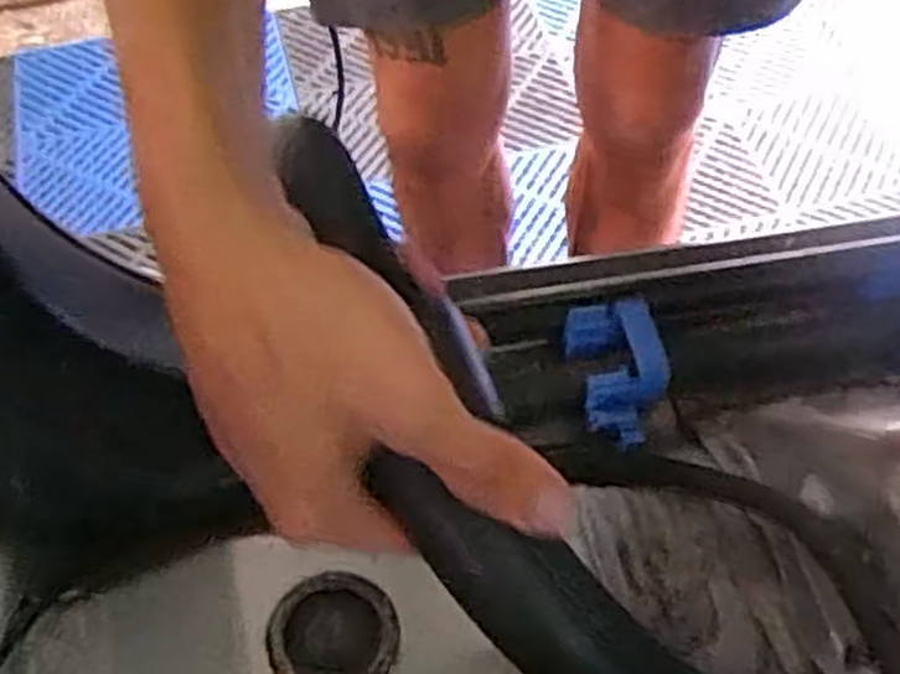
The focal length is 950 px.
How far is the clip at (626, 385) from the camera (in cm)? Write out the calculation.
Endpoints: (594, 304), (640, 445)
Physical size ≈ 7.4 cm
Size in the image = sqrt((640 - 594)^2 + (445 - 304)^2) = 148 px
Depth = focal length * physical size / size in the image = 950 * 7.4 / 148 = 47.5 cm
